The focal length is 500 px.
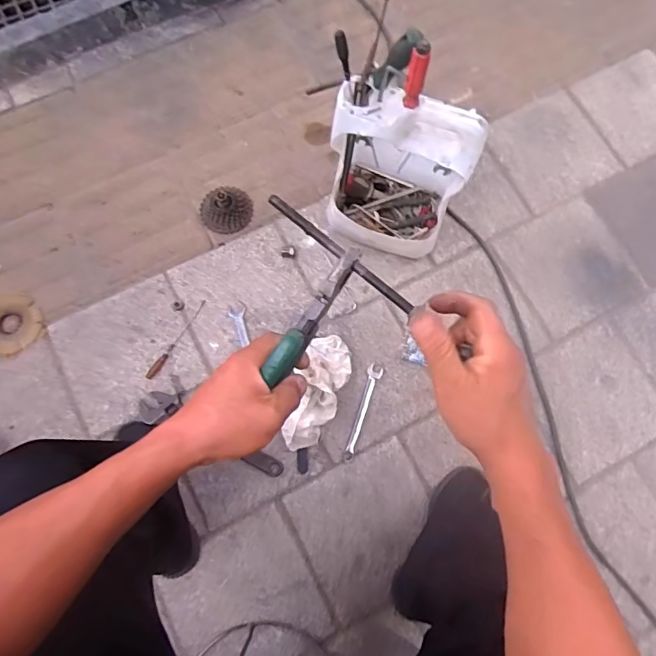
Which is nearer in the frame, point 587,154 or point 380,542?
point 380,542

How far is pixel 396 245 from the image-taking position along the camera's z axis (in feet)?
3.240

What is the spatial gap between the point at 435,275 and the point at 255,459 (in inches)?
20.30

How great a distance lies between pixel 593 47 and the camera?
1171 mm

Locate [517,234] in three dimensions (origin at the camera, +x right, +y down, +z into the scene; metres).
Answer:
(0.402, -0.199, 1.054)

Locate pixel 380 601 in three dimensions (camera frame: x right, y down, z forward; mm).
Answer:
(93, 479, 872)

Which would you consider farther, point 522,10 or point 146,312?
point 522,10

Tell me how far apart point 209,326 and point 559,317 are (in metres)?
0.708

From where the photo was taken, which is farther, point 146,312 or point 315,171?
point 315,171

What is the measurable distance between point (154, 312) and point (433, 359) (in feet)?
2.354

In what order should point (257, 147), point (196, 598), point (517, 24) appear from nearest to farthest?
point (196, 598) < point (257, 147) < point (517, 24)

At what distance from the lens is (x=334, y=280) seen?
42.4 cm

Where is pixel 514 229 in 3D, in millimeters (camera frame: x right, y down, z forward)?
(396, -211, 1057)

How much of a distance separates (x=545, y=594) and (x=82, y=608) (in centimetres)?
44.0

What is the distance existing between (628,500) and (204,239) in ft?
3.165

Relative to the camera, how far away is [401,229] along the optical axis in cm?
103.1

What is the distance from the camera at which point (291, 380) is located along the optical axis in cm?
47.2

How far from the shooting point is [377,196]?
102.0 cm

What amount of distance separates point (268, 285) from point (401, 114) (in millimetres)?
443

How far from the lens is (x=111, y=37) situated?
1.125m

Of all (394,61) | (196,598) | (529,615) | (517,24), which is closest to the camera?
(529,615)

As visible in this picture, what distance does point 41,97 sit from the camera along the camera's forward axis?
1.087 m

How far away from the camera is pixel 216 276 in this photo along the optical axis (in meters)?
1.011
